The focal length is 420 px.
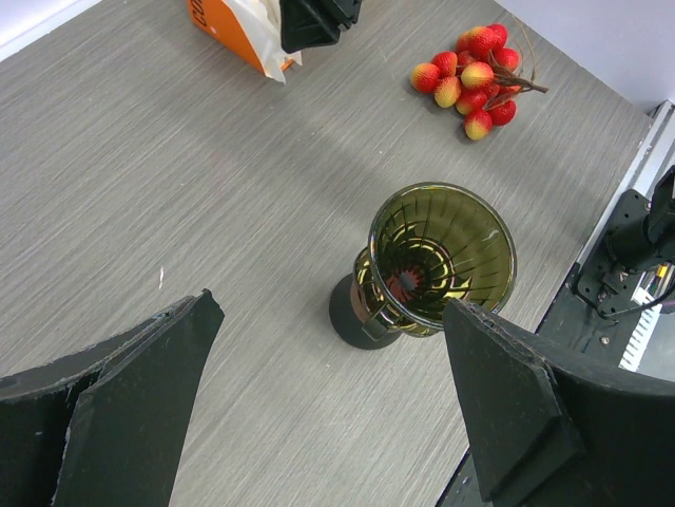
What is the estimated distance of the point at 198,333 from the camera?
13.7 cm

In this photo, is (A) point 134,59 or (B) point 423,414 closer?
(B) point 423,414

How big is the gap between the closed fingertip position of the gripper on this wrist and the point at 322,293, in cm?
32.1

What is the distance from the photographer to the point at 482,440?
0.374 feet

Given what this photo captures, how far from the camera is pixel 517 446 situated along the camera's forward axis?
0.09 m

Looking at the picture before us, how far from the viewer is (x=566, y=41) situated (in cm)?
68.3

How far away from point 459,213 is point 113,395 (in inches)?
10.57

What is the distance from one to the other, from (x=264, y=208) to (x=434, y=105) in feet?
0.95

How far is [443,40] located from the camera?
62.8 cm

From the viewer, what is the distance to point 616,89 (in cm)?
70.0

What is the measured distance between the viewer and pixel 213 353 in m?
0.43

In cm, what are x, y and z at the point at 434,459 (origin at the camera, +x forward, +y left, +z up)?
(43.4, -10.1, -21.5)

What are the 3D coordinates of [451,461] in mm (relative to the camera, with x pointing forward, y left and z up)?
(437, -121, -218)

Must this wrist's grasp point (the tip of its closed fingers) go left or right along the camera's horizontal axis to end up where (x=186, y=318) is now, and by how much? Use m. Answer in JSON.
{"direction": "left", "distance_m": 0.043}

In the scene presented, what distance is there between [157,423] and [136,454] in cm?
1.1

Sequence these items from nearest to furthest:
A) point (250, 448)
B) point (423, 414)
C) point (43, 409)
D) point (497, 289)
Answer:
point (43, 409), point (497, 289), point (250, 448), point (423, 414)

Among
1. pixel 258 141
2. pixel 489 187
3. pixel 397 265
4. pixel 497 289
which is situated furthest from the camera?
pixel 489 187

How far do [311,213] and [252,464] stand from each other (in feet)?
0.91

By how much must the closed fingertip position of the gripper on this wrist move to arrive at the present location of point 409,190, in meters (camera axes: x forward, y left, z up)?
(0.140, -0.053, 0.064)

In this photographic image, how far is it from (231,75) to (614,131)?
0.58m

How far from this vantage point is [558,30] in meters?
0.68

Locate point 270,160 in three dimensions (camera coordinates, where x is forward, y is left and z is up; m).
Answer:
(0.510, 0.084, 0.118)

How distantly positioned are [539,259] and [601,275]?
8.4 cm

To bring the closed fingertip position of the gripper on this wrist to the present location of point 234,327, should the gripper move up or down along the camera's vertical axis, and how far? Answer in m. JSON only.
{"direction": "down", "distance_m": 0.058}

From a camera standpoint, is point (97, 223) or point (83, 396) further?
point (97, 223)

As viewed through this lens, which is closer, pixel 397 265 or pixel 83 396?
pixel 83 396

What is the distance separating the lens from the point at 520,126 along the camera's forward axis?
0.60 m
